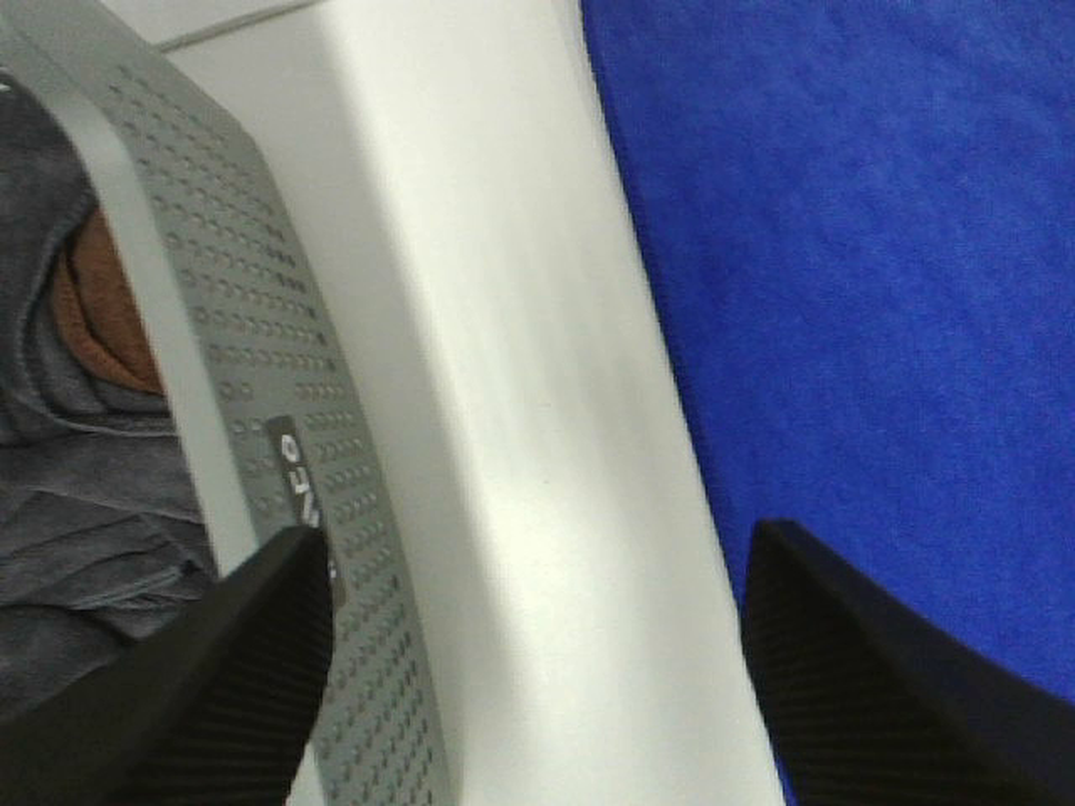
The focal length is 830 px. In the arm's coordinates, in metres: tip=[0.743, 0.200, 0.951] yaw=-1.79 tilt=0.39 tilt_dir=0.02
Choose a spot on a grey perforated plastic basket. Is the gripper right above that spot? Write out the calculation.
Grey perforated plastic basket: at (262, 398)
Spot straight below the gripper: (574, 450)
Gap right in the picture ≈ -0.078 m
Gap up in the picture ≈ 0.024 m
Picture right, in the arm's axes = (cos(yaw), sin(yaw)) = (cos(-1.79), sin(-1.79)) = (-0.217, -0.976)
Picture up, in the arm's axes = (-sin(yaw), cos(yaw)) = (0.976, -0.217)
Move = gap right × picture right + gap up × picture up = -0.078 × (-0.217, -0.976) + 0.024 × (0.976, -0.217) = (0.040, 0.071) m
Goal = tip + move = (0.743, 0.200) + (0.040, 0.071) = (0.783, 0.271) m
Length of the move = √(0.040² + 0.071²) = 0.081 m
Lined up (within 0.02 m)? 0.081 ≥ 0.02, so no
